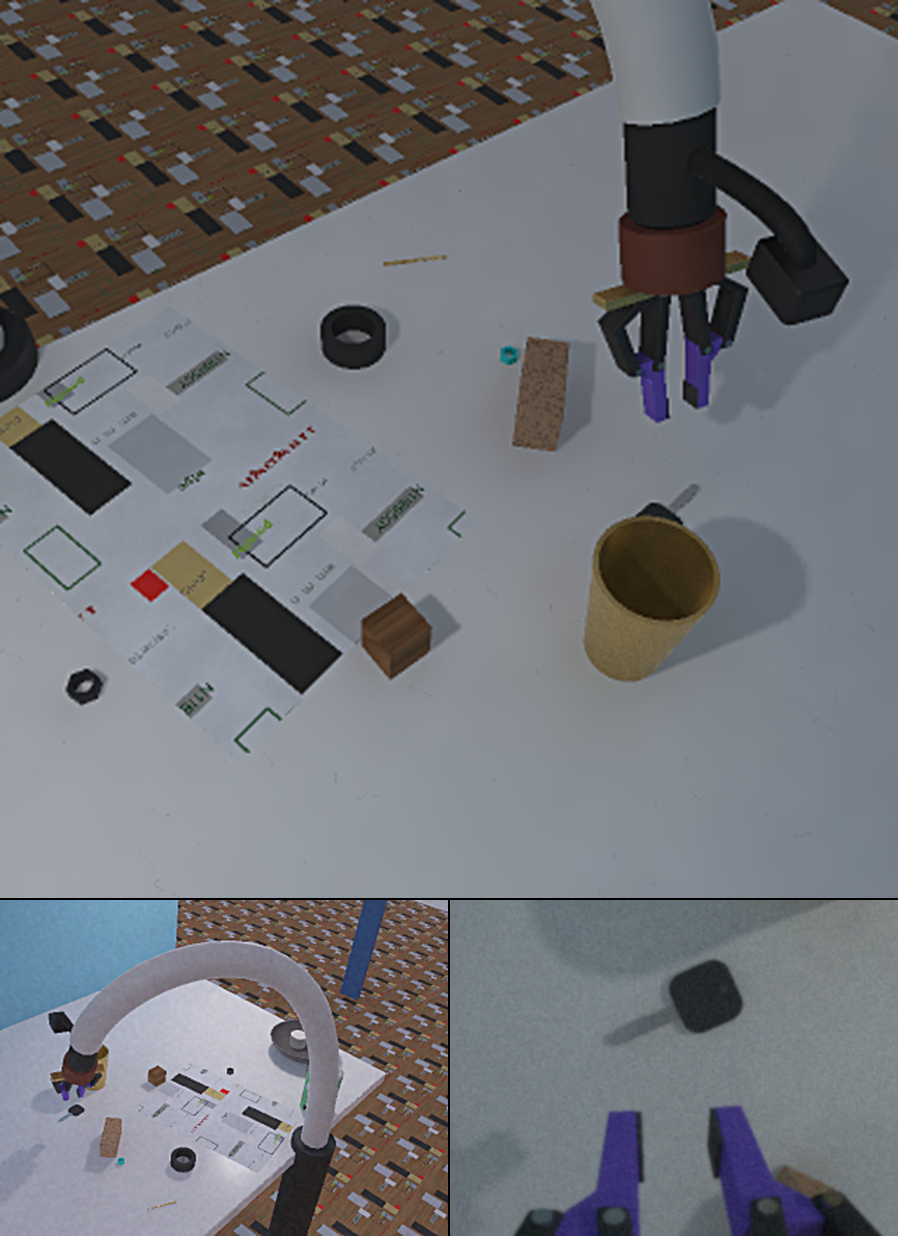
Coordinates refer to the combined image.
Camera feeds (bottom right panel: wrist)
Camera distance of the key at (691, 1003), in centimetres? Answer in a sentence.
The key at (691, 1003) lies at roughly 19.7 cm from the camera.
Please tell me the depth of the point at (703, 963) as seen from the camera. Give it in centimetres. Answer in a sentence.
The depth of the point at (703, 963) is 19.4 cm.
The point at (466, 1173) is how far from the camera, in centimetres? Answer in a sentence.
The point at (466, 1173) sits 21.4 cm from the camera.
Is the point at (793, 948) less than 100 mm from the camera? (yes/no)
no
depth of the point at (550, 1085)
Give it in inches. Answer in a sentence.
The distance between the lens and the point at (550, 1085) is 8.1 in.
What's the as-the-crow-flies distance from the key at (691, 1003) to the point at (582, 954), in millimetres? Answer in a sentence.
In the real scene, the key at (691, 1003) and the point at (582, 954) are separated by 51 mm, point to point.
